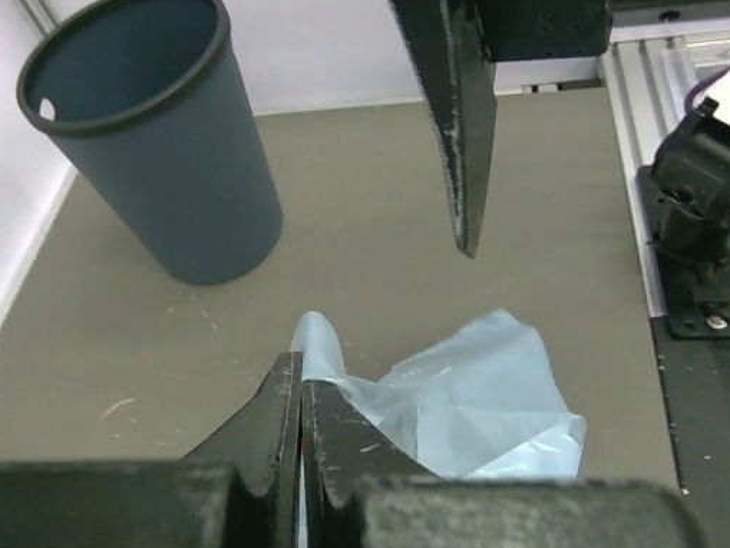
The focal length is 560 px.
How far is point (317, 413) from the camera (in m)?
0.102
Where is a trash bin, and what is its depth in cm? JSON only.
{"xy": [134, 86], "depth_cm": 59.3}
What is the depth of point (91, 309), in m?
0.661
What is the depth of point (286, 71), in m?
0.798
